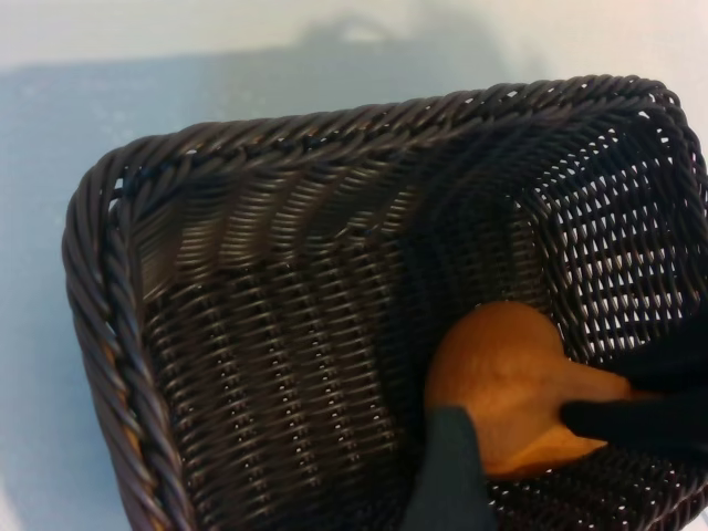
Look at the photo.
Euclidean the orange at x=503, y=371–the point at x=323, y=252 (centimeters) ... 6.4
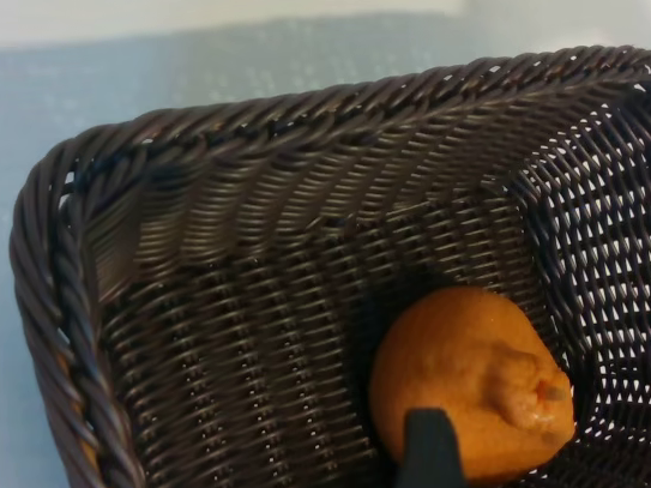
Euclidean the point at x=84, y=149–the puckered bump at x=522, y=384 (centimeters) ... 12.2
